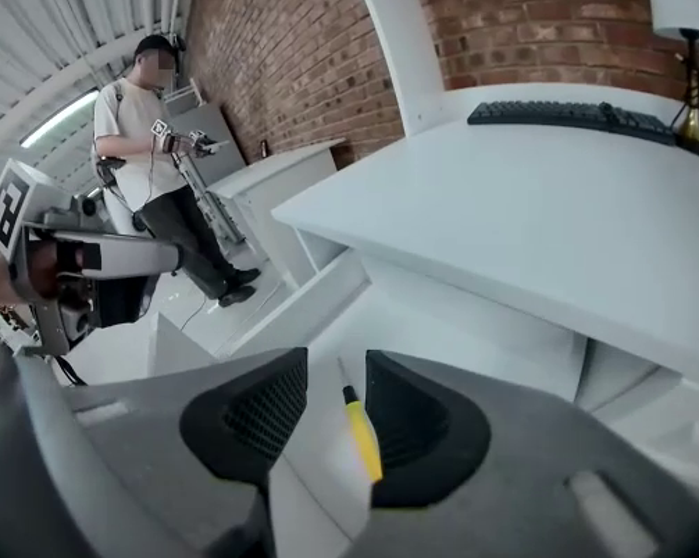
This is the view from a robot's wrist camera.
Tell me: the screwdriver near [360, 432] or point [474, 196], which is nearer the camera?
point [474, 196]
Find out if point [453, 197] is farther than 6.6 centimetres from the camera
yep
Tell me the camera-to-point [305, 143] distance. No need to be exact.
113 centimetres
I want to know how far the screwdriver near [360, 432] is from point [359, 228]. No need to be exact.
23 centimetres
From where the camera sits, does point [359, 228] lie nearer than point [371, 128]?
yep
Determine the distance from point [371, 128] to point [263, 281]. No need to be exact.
126 centimetres
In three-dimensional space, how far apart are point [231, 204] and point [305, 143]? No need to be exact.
70 centimetres
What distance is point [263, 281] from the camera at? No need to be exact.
152 centimetres
